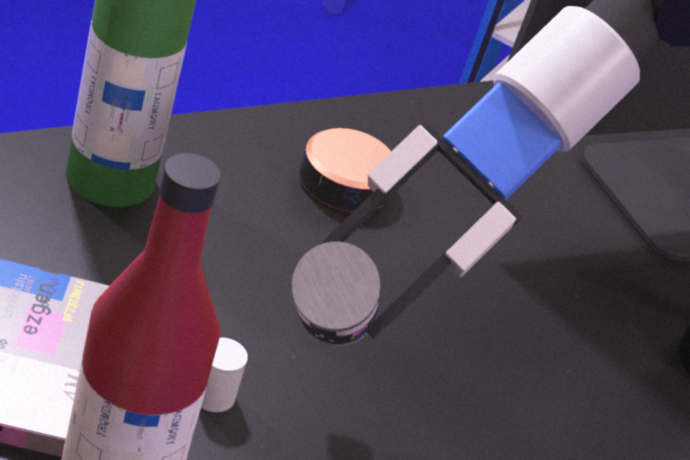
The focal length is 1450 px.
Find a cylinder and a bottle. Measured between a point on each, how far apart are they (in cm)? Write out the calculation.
Cylinder: at (225, 376), depth ≈ 103.8 cm
Bottle: at (152, 334), depth ≈ 81.1 cm
Gap across the image ≈ 5.1 cm
Depth gap = 103.8 - 81.1 = 22.7 cm
Total distance = √(gap across the image² + depth gap²) = √(5.1² + 22.7²) = 23.3 cm
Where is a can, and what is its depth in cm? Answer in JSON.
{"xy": [341, 167], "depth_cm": 127.3}
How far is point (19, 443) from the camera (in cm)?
98.9
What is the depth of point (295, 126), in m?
1.364
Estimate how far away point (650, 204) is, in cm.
139.8
